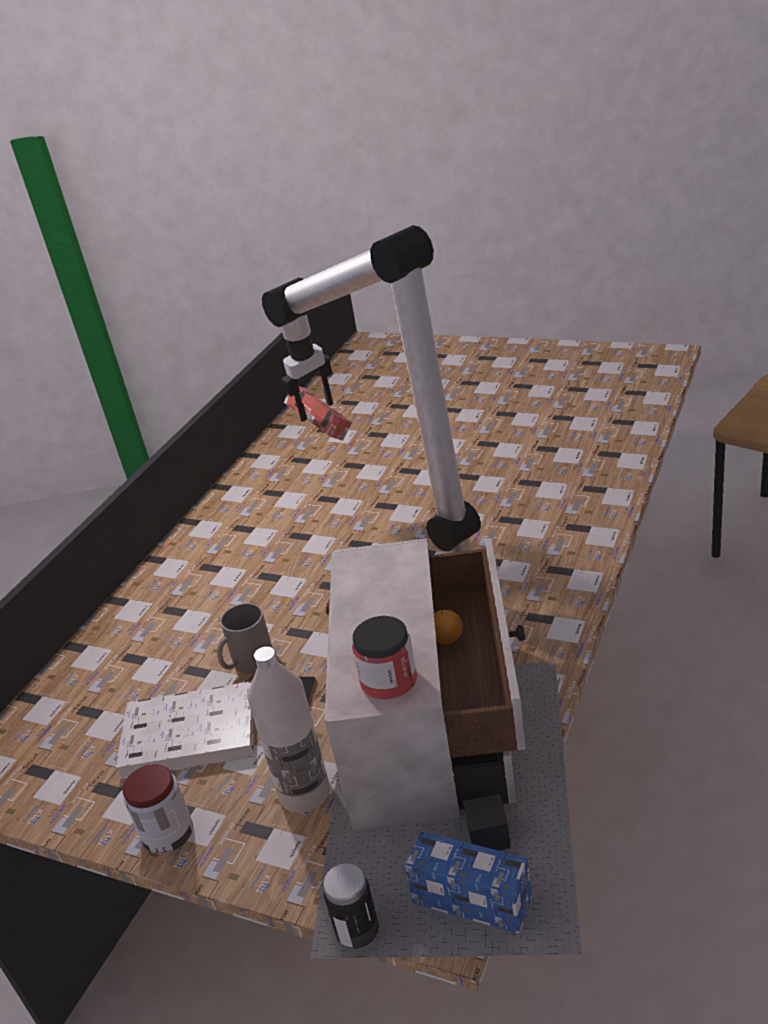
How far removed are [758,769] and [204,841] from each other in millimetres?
1521

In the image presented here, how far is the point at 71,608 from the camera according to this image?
6.991ft

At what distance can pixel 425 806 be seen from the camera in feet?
5.22

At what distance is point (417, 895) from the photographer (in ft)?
4.84

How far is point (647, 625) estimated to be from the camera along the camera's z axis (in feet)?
9.93

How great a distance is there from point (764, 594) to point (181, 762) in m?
1.99

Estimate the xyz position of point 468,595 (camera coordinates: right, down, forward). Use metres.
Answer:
(0.154, 0.152, 1.855)

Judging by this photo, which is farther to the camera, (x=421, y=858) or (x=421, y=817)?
(x=421, y=817)

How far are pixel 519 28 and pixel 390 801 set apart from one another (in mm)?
2764

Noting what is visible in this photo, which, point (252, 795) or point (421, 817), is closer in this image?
point (421, 817)

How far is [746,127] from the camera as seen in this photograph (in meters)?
3.63

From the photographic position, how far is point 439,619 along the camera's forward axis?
1729 millimetres

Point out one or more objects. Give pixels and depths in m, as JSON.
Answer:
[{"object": "box", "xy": [469, 881], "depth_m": 1.406}, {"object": "block", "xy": [487, 822], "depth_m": 1.523}]

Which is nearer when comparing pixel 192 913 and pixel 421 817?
pixel 421 817

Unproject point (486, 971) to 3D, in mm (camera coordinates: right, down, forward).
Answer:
(223, 998, 2208)

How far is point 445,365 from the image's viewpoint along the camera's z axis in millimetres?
2923

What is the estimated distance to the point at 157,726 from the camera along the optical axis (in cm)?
183.7

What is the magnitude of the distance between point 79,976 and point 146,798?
988 mm
